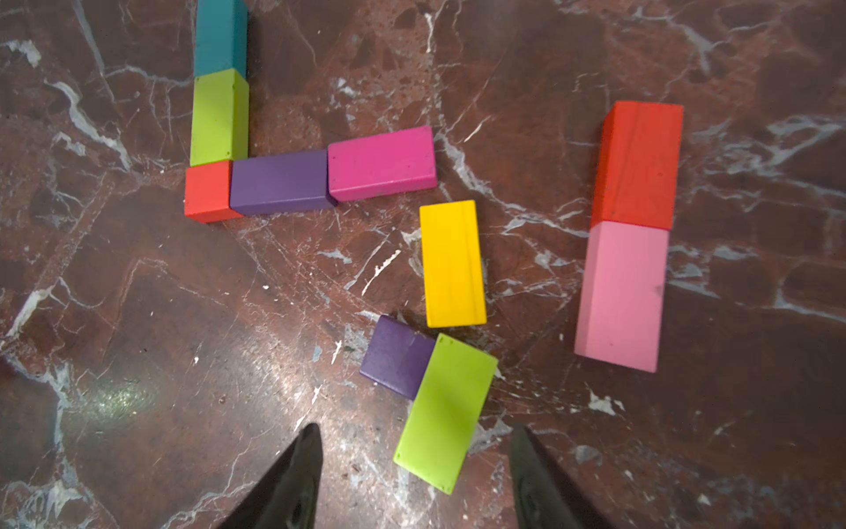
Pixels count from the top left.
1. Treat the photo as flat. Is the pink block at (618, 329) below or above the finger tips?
above
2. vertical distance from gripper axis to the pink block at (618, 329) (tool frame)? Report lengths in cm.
up 0.5
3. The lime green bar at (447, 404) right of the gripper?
yes
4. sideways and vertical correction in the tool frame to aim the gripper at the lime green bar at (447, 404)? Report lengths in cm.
right 1.5, down 2.9
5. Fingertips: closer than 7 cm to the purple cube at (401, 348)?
yes
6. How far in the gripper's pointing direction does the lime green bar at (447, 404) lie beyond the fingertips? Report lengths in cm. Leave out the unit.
3.5
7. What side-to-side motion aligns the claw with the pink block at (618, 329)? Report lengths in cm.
right 9.1
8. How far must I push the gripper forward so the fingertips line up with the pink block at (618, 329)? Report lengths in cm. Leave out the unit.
4.5
